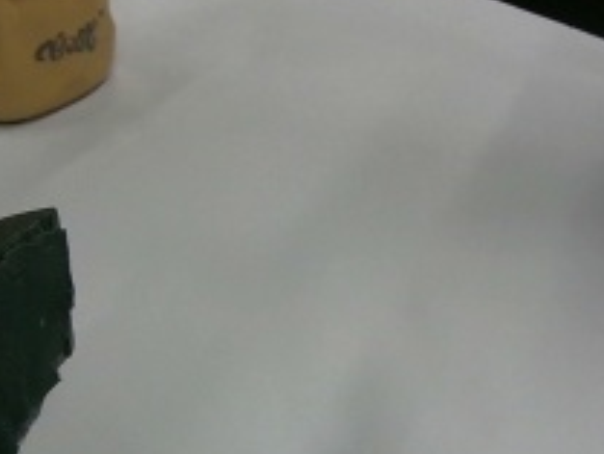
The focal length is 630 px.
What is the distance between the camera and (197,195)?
0.854 ft

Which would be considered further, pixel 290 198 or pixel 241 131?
pixel 241 131

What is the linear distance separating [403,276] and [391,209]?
1.52 inches

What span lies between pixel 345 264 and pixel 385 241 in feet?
0.08

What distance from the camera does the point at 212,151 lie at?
0.28 metres

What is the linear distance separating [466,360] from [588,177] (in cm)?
15.0

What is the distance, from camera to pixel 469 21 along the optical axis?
43.3 centimetres

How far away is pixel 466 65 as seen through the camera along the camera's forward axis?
1.268 ft

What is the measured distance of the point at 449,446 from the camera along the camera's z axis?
0.649 feet

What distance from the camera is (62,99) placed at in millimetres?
280

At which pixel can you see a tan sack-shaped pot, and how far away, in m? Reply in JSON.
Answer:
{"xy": [10, 24], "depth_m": 0.243}

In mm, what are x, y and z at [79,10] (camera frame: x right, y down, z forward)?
(-93, -91, 263)

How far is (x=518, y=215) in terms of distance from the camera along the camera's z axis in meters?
0.29

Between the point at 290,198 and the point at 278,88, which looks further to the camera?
the point at 278,88

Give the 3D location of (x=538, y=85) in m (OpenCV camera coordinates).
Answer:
(0.147, -0.088, 0.382)

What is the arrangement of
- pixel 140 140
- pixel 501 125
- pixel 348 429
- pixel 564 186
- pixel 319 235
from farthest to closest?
pixel 501 125 > pixel 564 186 > pixel 140 140 > pixel 319 235 > pixel 348 429

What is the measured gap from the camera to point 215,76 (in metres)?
0.33
